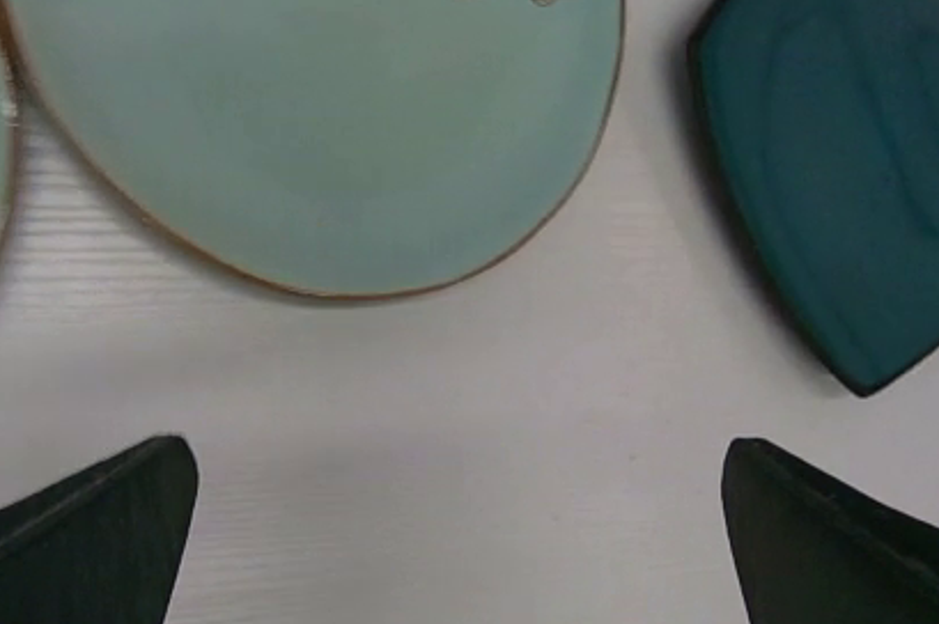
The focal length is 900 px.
How much approach distance remains between the fingertips and the teal plate at column 896, row 170?
(1) 11 cm
(2) 22 cm
=> 2
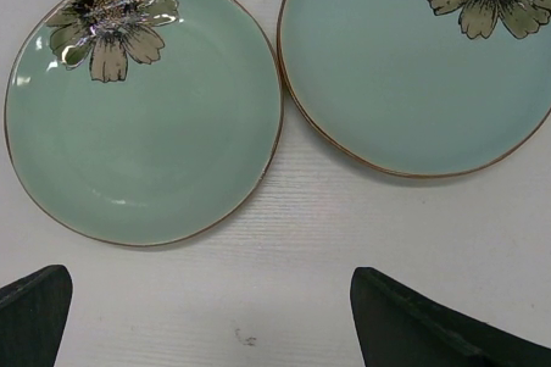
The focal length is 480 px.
How much approach distance remains between the fingertips and the plate at column 426, row 31?
(1) 51 cm
(2) 24 cm
=> 2
